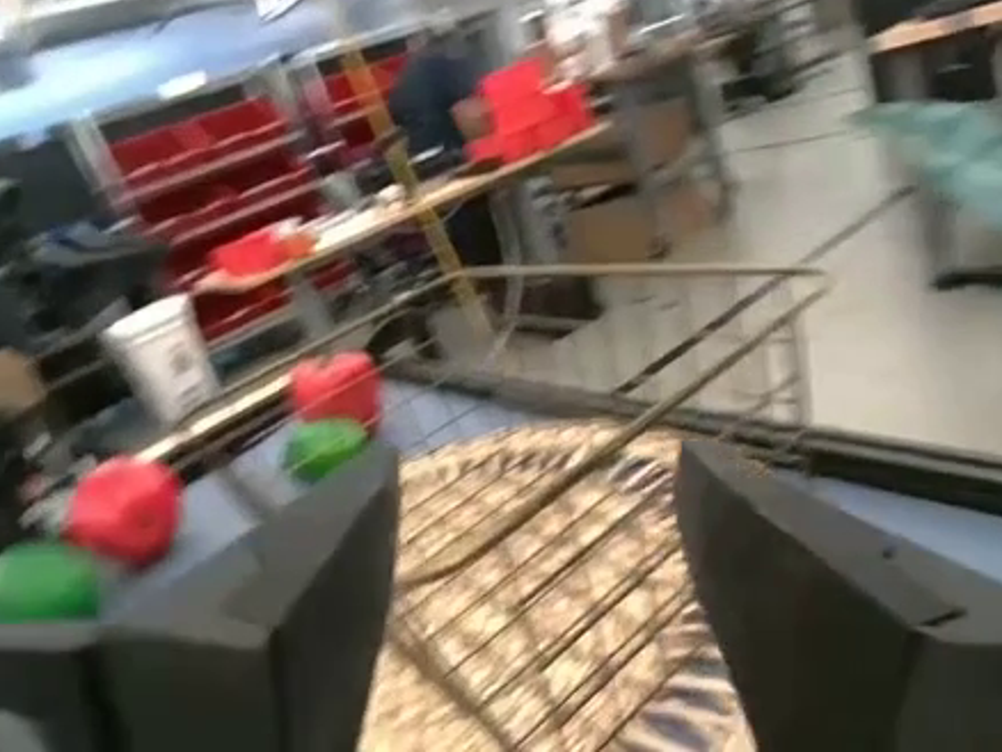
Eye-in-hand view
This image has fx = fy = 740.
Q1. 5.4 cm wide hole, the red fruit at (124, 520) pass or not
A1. no

